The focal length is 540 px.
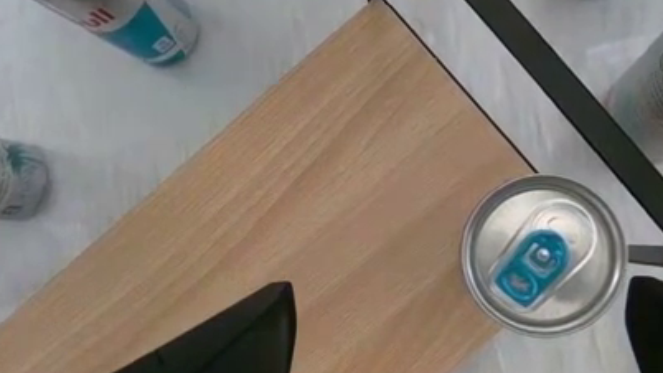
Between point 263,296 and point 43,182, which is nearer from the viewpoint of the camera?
point 263,296

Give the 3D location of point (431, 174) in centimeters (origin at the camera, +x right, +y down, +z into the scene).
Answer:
(5.6, -0.7, 29.6)

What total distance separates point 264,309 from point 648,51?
22.6cm

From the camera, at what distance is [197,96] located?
1.290 feet

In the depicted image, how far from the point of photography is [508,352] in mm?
322

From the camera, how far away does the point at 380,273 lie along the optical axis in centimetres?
29.6

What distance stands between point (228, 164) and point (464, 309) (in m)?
0.159

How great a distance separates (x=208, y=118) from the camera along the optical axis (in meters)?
0.389

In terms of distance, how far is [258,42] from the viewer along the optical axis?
387 mm

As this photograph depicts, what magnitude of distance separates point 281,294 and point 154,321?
253 millimetres

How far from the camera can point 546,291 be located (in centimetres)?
15.2

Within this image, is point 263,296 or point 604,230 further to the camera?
point 604,230

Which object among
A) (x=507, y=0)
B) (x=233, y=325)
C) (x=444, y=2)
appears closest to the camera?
(x=233, y=325)

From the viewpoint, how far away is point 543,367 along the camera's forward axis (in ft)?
1.035

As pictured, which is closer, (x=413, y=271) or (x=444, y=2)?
(x=413, y=271)

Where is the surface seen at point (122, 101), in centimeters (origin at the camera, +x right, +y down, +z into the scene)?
(-14.5, -5.9, 40.6)

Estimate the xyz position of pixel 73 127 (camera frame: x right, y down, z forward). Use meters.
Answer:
(-0.181, -0.041, 0.413)

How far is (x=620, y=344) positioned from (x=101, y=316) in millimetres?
317

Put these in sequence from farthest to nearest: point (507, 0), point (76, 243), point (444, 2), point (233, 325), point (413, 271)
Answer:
1. point (76, 243)
2. point (444, 2)
3. point (413, 271)
4. point (507, 0)
5. point (233, 325)

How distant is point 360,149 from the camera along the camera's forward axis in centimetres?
30.7

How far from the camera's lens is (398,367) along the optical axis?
28.7 centimetres

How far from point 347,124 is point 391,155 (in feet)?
0.104

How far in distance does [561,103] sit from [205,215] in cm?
22.0
